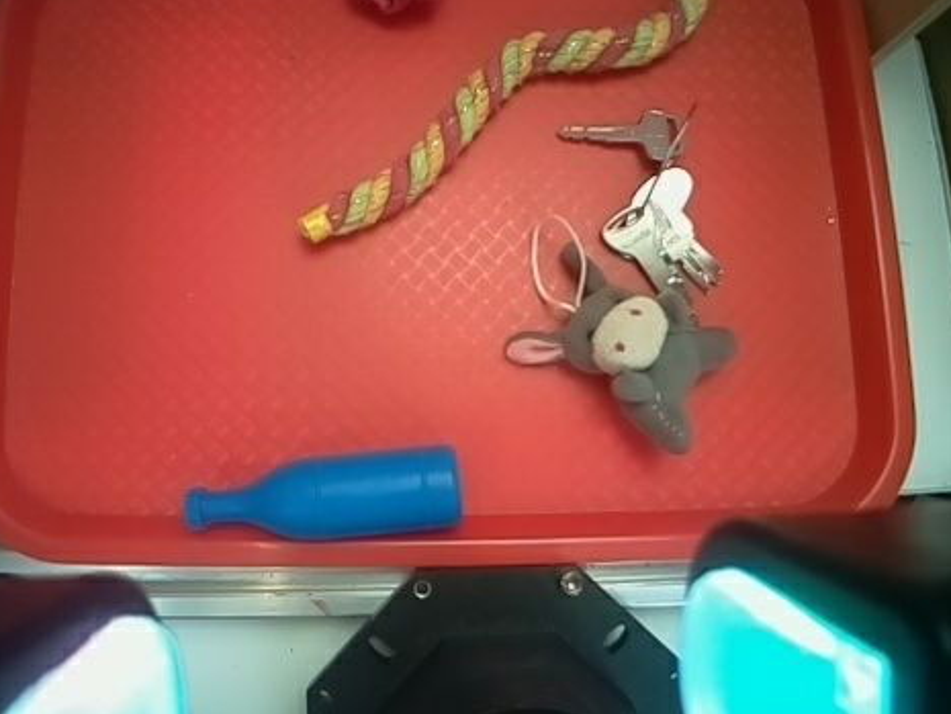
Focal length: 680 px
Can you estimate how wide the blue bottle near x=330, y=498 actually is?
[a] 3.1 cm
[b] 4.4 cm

a

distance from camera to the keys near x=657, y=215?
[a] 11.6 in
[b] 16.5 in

a

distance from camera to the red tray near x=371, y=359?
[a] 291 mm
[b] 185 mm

a

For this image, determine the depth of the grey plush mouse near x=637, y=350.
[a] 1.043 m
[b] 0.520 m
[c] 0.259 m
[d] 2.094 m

c

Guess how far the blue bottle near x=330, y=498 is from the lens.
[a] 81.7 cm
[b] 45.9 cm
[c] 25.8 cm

c

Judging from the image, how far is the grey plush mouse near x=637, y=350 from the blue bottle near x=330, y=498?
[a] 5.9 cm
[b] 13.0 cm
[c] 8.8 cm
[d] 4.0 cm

b

